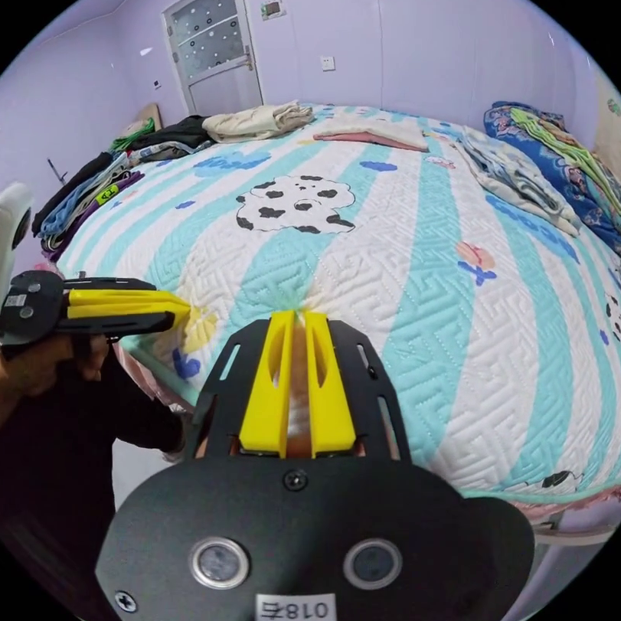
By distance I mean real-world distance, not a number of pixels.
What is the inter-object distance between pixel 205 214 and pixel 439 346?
337 millimetres

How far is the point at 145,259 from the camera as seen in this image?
23.8cm

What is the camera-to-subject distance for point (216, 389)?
0.236 feet

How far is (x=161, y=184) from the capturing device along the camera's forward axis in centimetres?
41.8

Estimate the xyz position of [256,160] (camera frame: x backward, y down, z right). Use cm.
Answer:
(-44.2, -36.1, -12.3)

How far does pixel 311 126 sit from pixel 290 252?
722 mm

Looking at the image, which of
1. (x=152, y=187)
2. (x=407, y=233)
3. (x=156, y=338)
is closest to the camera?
(x=156, y=338)

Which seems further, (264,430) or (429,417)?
(429,417)

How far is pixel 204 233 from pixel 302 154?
0.35 metres

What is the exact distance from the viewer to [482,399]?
5.04 inches

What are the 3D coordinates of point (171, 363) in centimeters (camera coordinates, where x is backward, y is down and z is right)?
(-17.2, 4.8, -12.7)

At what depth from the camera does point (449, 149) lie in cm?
48.5

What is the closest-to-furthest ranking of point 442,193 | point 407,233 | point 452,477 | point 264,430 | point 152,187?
1. point 264,430
2. point 452,477
3. point 407,233
4. point 442,193
5. point 152,187

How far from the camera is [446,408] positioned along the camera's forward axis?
0.13 metres

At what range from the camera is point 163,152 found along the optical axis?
0.57 meters

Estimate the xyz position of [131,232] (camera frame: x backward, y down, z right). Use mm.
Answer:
(-285, -139, -309)

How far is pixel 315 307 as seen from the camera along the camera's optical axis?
0.18 metres

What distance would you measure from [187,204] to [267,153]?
11.34 inches

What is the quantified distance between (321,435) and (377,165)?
480 millimetres

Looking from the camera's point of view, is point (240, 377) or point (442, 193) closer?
point (240, 377)

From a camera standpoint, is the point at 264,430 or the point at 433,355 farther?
the point at 433,355

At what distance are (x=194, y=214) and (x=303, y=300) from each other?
246 mm

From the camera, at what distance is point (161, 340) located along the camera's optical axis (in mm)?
180
